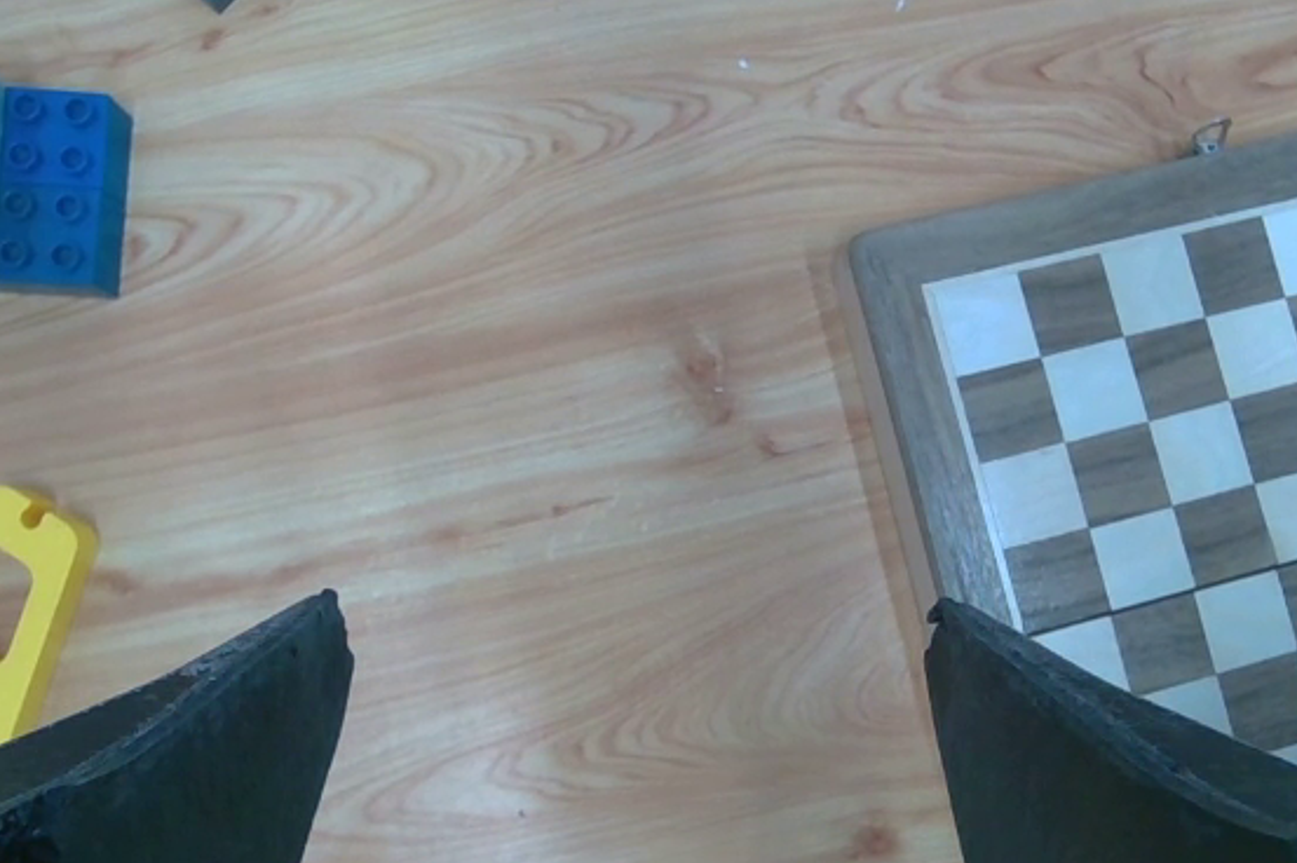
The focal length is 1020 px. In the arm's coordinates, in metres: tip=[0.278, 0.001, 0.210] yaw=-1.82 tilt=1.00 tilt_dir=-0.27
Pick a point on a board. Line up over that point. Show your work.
Board: at (1274, 397)
Going straight down, the gripper lands at: (614, 611)
Offset right in the image ≈ 0.225 m
Offset up in the image ≈ 0.075 m
Image right, in the arm's axes = (cos(yaw), sin(yaw)) = (cos(-1.82), sin(-1.82)) = (-0.247, -0.969)
Image up, in the arm's axes = (-sin(yaw), cos(yaw)) = (0.969, -0.247)
Move = offset right × image right + offset up × image up = 0.225 × (-0.247, -0.969) + 0.075 × (0.969, -0.247) = (0.017, -0.237) m
New position = tip + move = (0.278, 0.001) + (0.017, -0.237) = (0.295, -0.236) m
Length of the move = √(0.017² + (-0.237)²) = 0.238 m
Lined up to begin with (within 0.02 m)? 0.238 ≥ 0.02, so no
